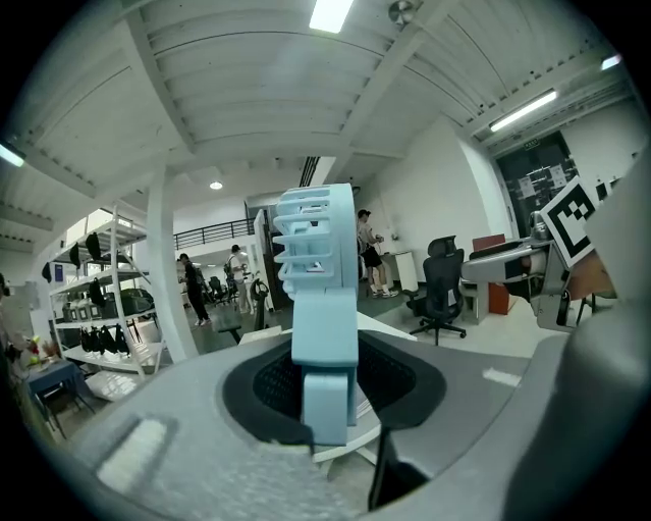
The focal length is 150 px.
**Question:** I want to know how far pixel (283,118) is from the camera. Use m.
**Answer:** 1.39 m.

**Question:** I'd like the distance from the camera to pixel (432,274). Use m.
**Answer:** 1.26 m.

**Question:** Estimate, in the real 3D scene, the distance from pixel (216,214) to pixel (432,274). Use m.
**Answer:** 7.50 m.

